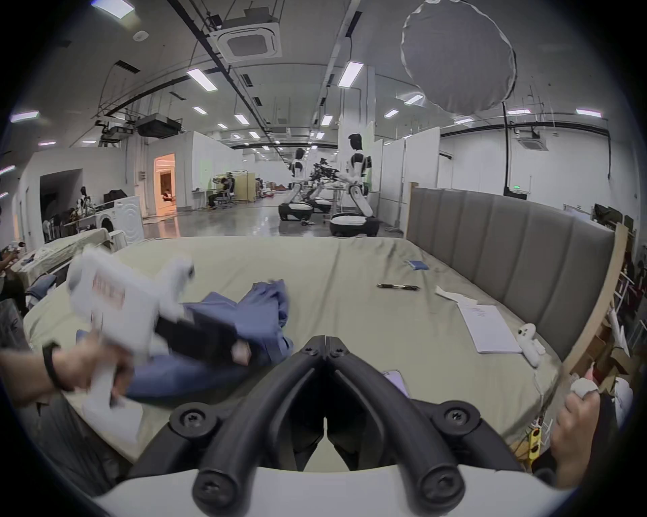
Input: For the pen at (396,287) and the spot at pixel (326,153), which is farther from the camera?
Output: the spot at pixel (326,153)
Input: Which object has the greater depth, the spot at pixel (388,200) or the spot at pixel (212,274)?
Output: the spot at pixel (388,200)
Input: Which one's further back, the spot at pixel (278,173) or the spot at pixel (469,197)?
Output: the spot at pixel (278,173)
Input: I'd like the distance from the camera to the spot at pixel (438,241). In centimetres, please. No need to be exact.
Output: 83 cm
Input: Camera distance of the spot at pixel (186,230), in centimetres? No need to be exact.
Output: 349 cm
